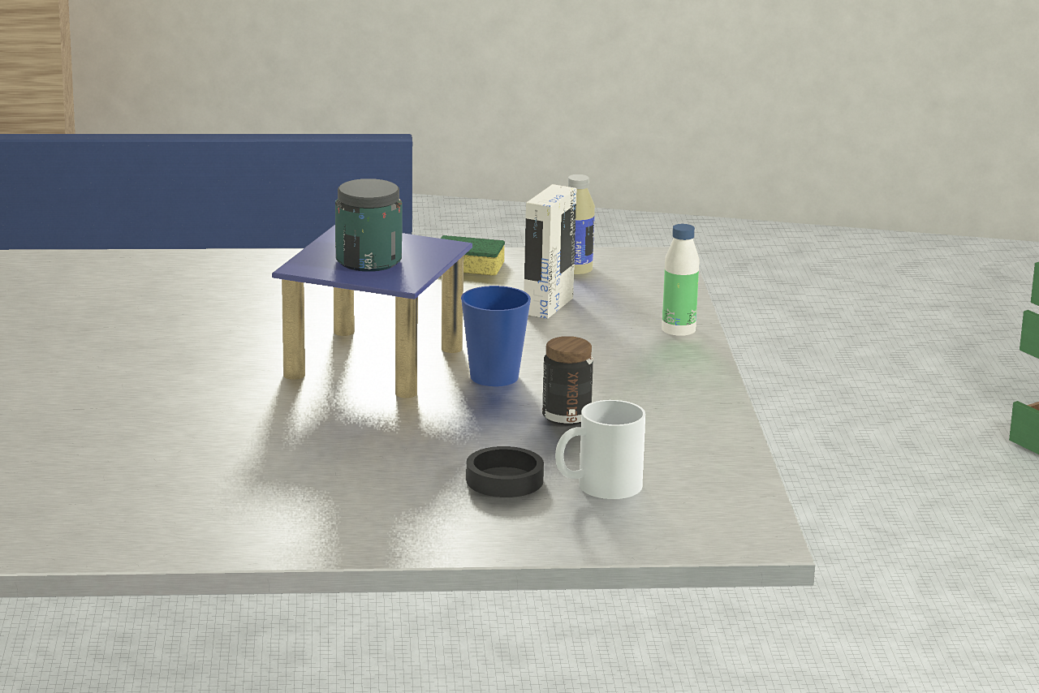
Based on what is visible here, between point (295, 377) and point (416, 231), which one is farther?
point (416, 231)

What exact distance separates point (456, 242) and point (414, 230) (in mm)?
2316

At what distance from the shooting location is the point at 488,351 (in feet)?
10.446

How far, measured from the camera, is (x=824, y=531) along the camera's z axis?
165.75 inches

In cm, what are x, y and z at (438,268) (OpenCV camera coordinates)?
(-10.5, -10.2, 318.8)

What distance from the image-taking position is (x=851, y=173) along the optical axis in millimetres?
5621

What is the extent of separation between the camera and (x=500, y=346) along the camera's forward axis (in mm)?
3179

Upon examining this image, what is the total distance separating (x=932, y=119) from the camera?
18.180ft

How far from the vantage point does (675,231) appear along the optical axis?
3344 millimetres

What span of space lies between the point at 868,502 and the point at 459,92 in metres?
1.809

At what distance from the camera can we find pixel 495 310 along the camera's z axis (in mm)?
3155

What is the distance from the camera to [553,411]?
10.137 feet

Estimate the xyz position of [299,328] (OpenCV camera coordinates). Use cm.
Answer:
(-28.7, -2.4, 319.2)

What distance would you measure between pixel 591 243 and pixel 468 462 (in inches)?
29.22

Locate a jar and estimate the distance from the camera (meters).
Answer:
(566, 379), 3.067 meters

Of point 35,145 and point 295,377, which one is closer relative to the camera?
point 295,377

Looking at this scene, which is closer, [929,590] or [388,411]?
[388,411]

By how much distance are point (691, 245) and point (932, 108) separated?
2325 mm
